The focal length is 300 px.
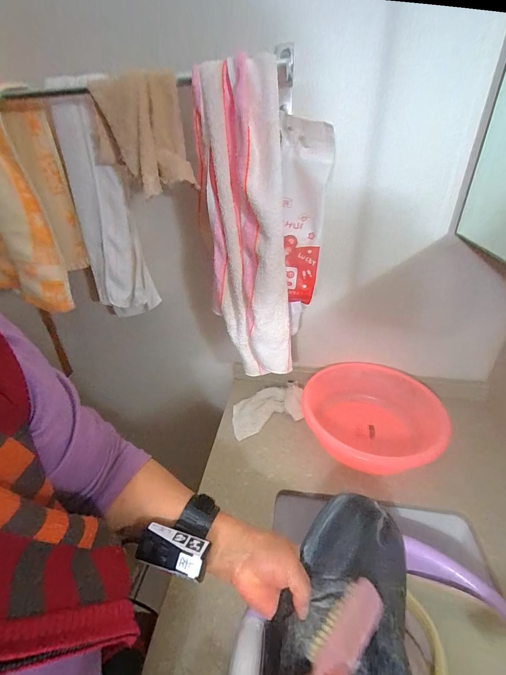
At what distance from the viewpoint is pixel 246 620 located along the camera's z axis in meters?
0.346

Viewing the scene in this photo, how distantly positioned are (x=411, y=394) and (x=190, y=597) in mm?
512

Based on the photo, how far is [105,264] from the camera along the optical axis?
0.546m

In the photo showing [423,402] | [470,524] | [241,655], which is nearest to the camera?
[241,655]

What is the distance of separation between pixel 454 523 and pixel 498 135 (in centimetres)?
57.6

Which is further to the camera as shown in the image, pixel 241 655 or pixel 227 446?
pixel 227 446

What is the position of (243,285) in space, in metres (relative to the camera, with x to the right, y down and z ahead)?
(-0.016, -0.082, 0.472)

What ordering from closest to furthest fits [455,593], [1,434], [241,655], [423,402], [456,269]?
[1,434], [241,655], [455,593], [456,269], [423,402]

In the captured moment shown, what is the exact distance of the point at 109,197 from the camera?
1.680 feet

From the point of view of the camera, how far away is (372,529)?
1.228 ft

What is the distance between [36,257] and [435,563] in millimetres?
786

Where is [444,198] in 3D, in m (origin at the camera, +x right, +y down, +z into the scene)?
(0.319, -0.231, 0.506)

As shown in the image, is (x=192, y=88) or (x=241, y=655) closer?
(x=241, y=655)

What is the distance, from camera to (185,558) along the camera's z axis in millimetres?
274

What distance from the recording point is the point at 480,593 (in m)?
0.363

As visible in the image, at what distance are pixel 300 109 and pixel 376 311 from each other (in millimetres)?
403

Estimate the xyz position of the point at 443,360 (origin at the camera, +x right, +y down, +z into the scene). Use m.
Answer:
(0.407, 0.049, 0.645)

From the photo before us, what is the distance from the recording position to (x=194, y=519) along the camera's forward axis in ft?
1.068

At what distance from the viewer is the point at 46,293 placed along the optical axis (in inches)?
21.49

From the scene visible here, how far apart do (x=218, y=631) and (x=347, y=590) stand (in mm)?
168

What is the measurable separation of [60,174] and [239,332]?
421 millimetres

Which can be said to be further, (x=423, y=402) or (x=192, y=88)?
(x=423, y=402)

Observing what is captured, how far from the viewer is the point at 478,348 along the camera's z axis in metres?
0.611
